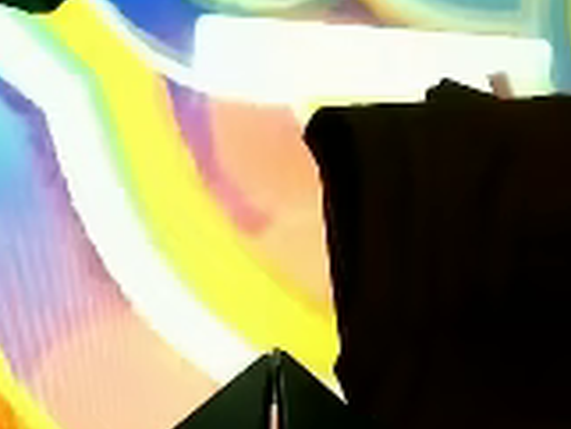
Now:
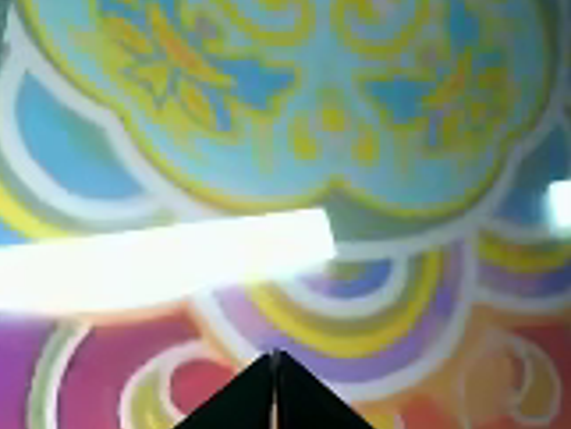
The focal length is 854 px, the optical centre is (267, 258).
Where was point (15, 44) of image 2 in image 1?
out of view
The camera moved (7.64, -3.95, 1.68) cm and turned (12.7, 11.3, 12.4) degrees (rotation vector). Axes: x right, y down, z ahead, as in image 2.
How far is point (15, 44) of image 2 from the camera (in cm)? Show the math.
Same point in image 1: out of view, so can't triangulate
Estimated depth ≈ 40.7 cm
